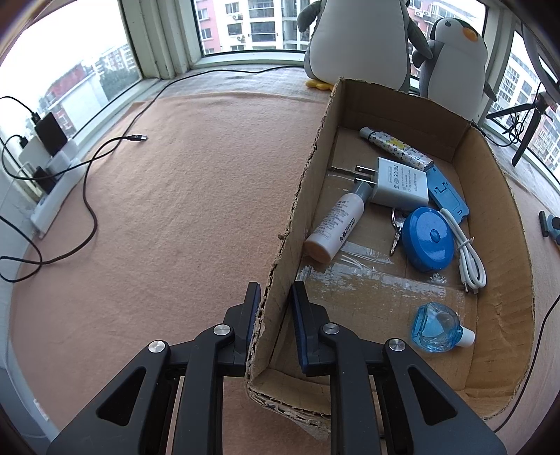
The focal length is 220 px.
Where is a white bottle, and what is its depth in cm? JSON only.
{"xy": [335, 228], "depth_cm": 12.9}
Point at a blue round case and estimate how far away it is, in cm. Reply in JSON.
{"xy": [426, 238], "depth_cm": 12.6}
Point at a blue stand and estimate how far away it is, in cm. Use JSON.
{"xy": [446, 191], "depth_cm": 15.6}
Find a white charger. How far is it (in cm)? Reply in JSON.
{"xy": [399, 182], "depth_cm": 14.4}
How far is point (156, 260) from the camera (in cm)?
15.1
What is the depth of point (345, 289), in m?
0.129
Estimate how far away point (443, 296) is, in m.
0.118
